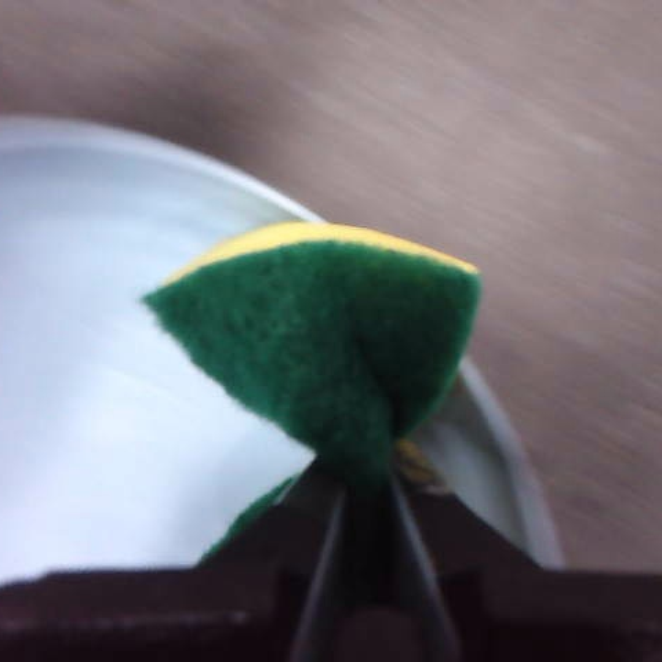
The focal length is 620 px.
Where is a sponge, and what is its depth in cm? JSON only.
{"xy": [333, 327], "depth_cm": 10.9}
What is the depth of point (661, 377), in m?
0.272
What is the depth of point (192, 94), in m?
0.286
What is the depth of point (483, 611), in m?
0.056
